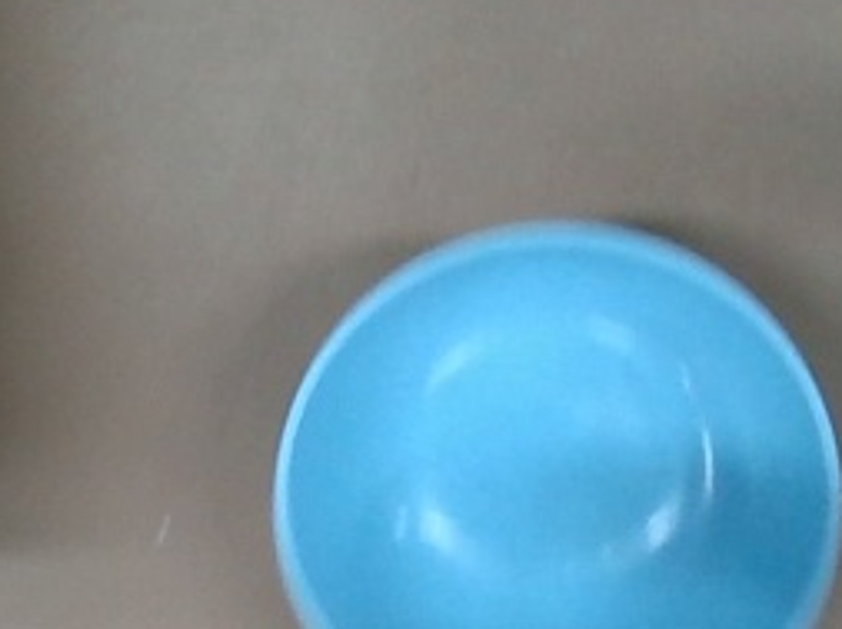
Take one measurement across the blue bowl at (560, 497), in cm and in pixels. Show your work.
Physical span ~ 13.9 cm
Edges: (274, 500), (840, 500)
Span in pixels = 840 - 274 = 566 px
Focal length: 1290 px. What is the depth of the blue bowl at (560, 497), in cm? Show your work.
Distance from the camera = focal length * physical span / span in pixels = 1290 * 13.9 / 566 = 31.7 cm
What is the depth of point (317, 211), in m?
0.34
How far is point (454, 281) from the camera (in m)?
0.31
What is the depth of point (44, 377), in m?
0.36
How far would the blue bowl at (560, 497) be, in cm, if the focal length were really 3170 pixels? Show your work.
Distance from the camera = focal length * physical span / span in pixels = 3170 * 13.9 / 566 = 77.8 cm
